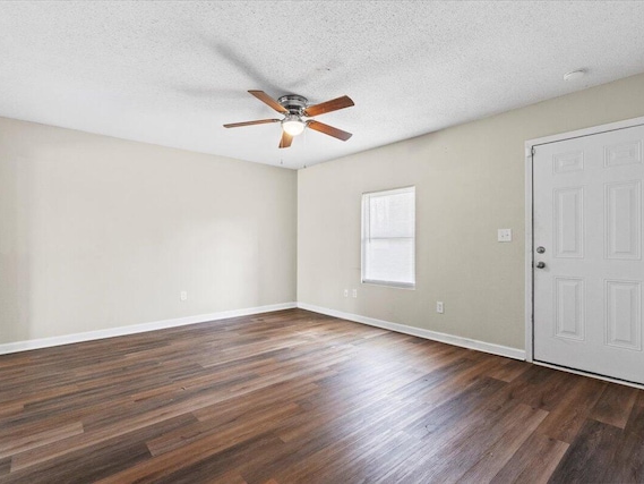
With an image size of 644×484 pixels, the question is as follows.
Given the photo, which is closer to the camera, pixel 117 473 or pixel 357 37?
pixel 117 473

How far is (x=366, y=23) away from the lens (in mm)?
2074

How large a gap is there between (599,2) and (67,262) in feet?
17.3

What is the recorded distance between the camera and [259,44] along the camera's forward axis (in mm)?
2287

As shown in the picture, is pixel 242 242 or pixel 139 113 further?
pixel 242 242

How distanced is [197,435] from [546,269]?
3252 mm

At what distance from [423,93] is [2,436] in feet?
12.9

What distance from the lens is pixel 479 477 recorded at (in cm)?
166

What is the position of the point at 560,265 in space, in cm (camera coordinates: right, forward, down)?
(221, 308, 22)

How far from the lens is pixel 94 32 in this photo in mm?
2150

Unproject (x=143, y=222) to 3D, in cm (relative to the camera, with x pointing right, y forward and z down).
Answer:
(-240, 444, -26)

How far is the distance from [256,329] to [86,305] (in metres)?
2.08

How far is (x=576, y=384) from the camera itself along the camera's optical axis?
8.93ft

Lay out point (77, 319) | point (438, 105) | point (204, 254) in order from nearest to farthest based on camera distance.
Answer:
point (438, 105) → point (77, 319) → point (204, 254)

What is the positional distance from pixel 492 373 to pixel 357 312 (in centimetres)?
230

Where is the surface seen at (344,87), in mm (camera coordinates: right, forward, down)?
(197, 2907, -1349)

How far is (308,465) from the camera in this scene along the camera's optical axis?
174cm

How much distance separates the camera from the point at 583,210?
9.67 ft

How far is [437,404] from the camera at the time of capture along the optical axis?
7.92 ft

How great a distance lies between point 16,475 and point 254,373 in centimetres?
162

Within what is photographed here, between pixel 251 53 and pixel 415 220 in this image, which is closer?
pixel 251 53

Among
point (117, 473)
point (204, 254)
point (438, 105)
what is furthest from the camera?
point (204, 254)

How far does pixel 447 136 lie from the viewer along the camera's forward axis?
12.9 ft
